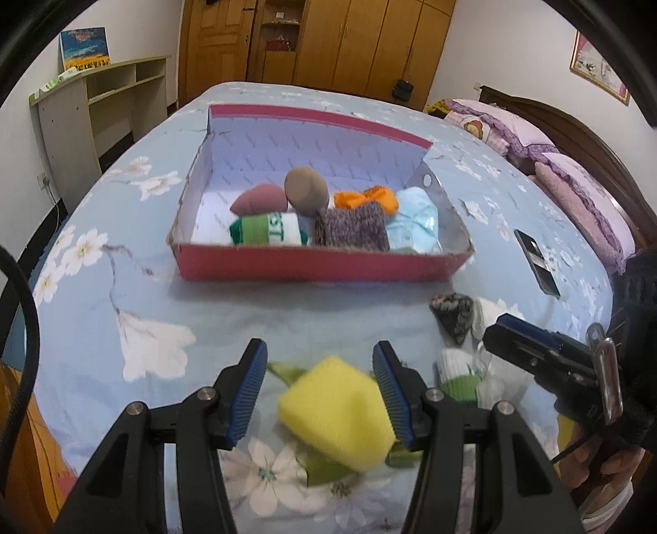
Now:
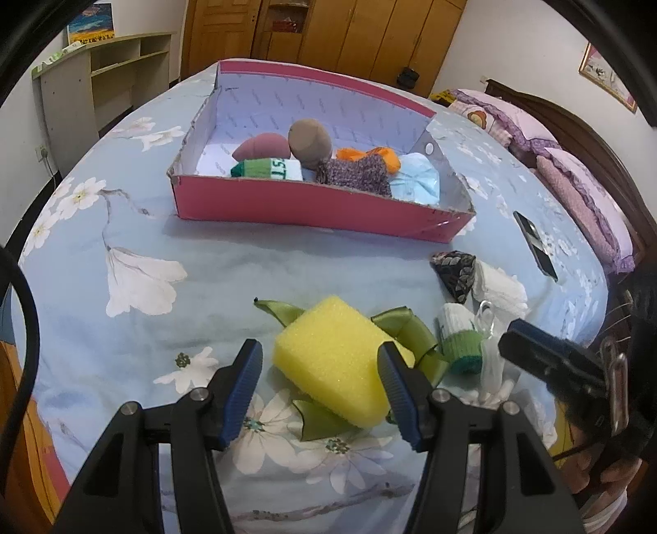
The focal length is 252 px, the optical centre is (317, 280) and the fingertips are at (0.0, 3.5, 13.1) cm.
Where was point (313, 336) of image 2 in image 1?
[315, 392]
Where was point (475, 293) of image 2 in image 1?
[474, 331]
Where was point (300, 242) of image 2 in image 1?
[302, 299]
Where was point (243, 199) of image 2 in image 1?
[243, 263]
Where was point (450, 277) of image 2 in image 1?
[449, 320]
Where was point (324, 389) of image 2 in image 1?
[326, 438]
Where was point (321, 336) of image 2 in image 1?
[322, 392]
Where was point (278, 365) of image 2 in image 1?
[284, 421]
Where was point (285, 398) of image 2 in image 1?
[292, 449]
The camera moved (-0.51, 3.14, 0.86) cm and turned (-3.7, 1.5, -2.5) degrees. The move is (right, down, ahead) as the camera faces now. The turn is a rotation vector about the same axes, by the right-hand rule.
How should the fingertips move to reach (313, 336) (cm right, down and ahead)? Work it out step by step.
Same point in image 1: (315, 392)
Lens distortion: too large to triangulate
Depth ~ 12.5 cm
Right of the camera = (x - centre x) * depth / focal length = (313 - 317) * 12.5 / 252 = -0.2 cm
Down from the camera = (y - centre y) * depth / focal length = (336 - 280) * 12.5 / 252 = 2.8 cm
Offset = (right, down, depth) - fingertips = (-0.2, 2.8, 12.5) - (0.0, 3.5, 13.1) = (-0.2, -0.7, -0.6) cm
Between the fingers? yes
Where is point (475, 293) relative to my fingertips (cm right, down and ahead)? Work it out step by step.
Same point in image 1: (474, 331)
Lens distortion: too large to triangulate
Depth ~ 21.4 cm
Right of the camera ~ 15.6 cm
Down from the camera ~ 1.3 cm
Offset = (right, down, depth) - fingertips = (15.6, 1.3, 21.4) - (0.0, 3.5, 13.1) = (15.6, -2.2, 8.3) cm
Between the fingers? no
